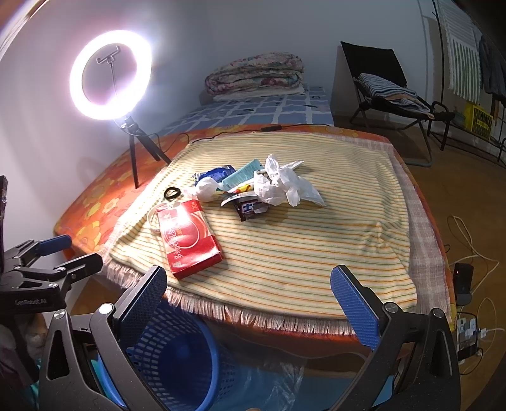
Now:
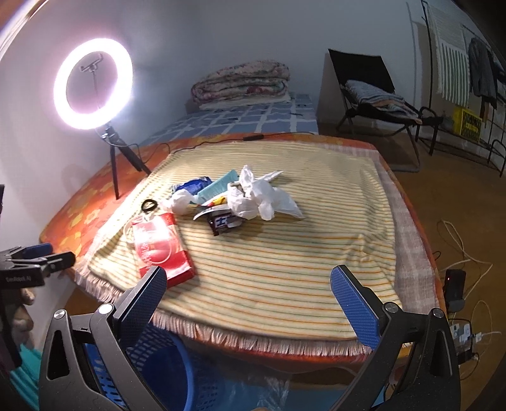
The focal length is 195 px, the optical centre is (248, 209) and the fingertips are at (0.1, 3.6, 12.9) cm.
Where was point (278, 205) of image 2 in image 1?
[302, 193]
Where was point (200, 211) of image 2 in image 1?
[227, 198]
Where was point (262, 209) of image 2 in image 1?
[289, 196]
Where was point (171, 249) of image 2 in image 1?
[199, 234]
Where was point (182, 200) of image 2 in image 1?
[208, 187]
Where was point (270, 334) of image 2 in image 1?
[298, 314]
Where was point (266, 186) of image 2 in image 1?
[292, 174]
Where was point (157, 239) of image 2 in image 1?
[184, 225]
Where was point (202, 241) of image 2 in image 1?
[229, 226]
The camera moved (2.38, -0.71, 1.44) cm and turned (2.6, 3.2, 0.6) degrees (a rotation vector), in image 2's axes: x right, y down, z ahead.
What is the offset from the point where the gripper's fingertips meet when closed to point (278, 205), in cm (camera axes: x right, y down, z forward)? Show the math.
Same point in image 1: (302, 193)
Lens distortion: too large to triangulate
Estimated depth: about 28.2 cm
Right of the camera = (x - centre x) * depth / focal length = (278 - 248) * 28.2 / 195 = 4.3 cm
Down from the camera = (y - centre y) * depth / focal length = (205 - 209) * 28.2 / 195 = -0.6 cm
From the fingertips = (right, down, depth) - fingertips = (4.3, -0.6, 28.2) - (0.1, 3.6, 12.9) = (4.2, -4.2, 15.3) cm
Between the fingers? no
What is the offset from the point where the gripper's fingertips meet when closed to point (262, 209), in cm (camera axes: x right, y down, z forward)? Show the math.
Same point in image 1: (289, 196)
Lens distortion: small
Corrected for the turn = (289, 196) rotated by (-2.6, -3.2, -0.6) degrees = (278, 205)
Parallax in x = 278 - 262 = 16 px
Pixels from centre = 278 - 248 = 30 px
Depth = (focal length * move right - pixels from centre * move ahead) / parallax = (195 * 2.38 - 30 * 1.44) / 16 = (464.1 - 43.2) / 16 = 420.9 / 16 = 26.3 cm
Right of the camera = (x - centre x) * depth / focal length = (262 - 248) * 26.3 / 195 = 1.9 cm
Down from the camera = (y - centre y) * depth / focal length = (209 - 209) * 26.3 / 195 = 0.0 cm
From the fingertips = (right, down, depth) - fingertips = (1.9, 0.0, 26.3) - (0.1, 3.6, 12.9) = (1.8, -3.6, 13.4) cm
Between the fingers? no
